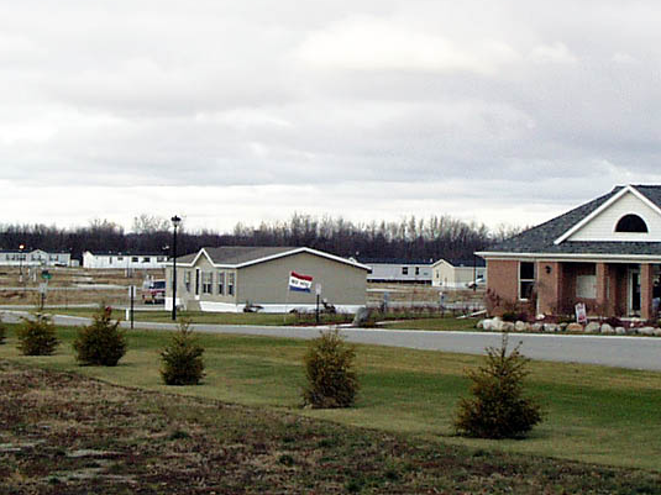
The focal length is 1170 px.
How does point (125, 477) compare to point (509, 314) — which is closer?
point (125, 477)

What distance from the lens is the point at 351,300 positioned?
6667 cm

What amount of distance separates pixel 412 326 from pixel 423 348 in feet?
48.3

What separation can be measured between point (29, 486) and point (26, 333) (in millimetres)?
20714

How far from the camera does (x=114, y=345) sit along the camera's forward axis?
2839cm

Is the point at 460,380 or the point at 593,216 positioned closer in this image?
the point at 460,380

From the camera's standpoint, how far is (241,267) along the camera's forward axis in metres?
63.6

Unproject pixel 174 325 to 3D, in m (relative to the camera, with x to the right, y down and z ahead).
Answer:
(-6.59, 3.31, 49.90)

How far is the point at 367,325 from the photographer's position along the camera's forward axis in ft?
161

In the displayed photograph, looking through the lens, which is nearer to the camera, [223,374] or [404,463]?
[404,463]

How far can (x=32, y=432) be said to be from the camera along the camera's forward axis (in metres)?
16.5

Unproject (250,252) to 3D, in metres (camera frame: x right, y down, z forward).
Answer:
(-4.56, 0.29, 66.99)

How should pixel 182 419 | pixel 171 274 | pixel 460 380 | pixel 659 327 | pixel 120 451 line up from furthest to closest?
pixel 171 274 > pixel 659 327 > pixel 460 380 > pixel 182 419 > pixel 120 451

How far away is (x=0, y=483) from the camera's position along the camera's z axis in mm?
12503

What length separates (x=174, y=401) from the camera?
791 inches

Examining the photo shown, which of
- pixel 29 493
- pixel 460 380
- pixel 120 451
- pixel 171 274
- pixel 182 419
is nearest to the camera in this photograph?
pixel 29 493

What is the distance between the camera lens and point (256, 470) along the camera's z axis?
13.2 m

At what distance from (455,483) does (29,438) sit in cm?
654

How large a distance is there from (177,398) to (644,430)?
27.8ft

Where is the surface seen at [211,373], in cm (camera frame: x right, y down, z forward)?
(-259, 277, 2573)

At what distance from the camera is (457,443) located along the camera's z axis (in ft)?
48.9

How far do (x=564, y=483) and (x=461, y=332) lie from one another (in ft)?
107

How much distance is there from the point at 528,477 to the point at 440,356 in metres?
18.8
